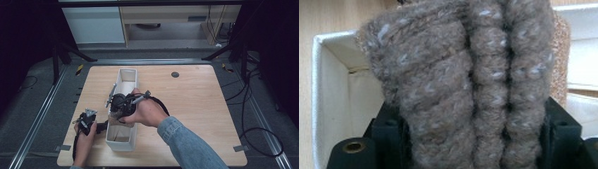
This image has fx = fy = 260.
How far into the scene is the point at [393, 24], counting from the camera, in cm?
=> Approximately 7.5 cm.
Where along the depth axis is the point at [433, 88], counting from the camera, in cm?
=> It's about 7.3 cm away.
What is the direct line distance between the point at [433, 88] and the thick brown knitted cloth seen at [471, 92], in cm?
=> It's about 1.3 cm.
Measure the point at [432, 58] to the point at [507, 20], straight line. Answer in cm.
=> The distance is about 2.5 cm.
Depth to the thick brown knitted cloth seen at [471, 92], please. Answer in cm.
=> I'd estimate 8.0 cm.
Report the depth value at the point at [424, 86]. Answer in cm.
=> Maybe 7.3 cm.
